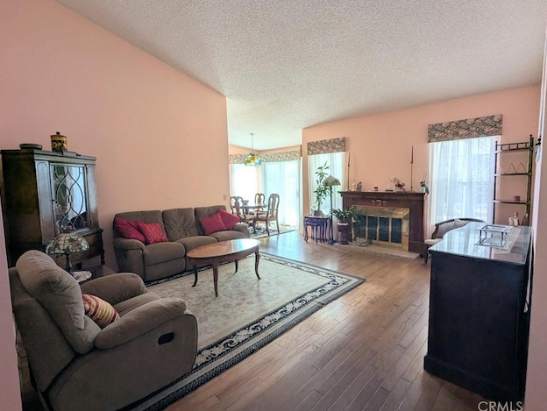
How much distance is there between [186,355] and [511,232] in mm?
2932

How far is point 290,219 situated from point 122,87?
5879 mm

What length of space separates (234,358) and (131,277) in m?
1.11

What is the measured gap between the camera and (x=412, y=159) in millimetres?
4675

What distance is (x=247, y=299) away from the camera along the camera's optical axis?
2891 millimetres

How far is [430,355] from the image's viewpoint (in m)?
1.78

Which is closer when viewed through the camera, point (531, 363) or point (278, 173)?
point (531, 363)

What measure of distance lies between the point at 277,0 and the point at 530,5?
2294mm

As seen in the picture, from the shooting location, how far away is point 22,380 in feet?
5.60

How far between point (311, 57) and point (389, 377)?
3.59 metres

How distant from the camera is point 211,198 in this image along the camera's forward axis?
5.01 m

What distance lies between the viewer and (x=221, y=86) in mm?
4568

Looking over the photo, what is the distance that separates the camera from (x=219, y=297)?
2933mm

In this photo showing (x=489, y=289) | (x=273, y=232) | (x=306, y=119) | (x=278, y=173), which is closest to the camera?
(x=489, y=289)

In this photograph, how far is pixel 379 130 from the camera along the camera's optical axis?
5.06m

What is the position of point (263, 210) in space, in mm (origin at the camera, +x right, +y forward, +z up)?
(-314, 7725, -158)

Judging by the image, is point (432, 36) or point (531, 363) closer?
point (531, 363)

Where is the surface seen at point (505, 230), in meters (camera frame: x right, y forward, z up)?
(2.21, 2.44, -0.23)

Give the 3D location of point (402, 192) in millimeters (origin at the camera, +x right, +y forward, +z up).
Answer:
(2348, 4623, 241)

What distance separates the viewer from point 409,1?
2352mm

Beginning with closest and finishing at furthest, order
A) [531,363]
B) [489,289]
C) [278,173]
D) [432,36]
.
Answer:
1. [531,363]
2. [489,289]
3. [432,36]
4. [278,173]

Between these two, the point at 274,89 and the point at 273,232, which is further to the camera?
the point at 273,232

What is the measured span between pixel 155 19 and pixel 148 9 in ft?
0.56
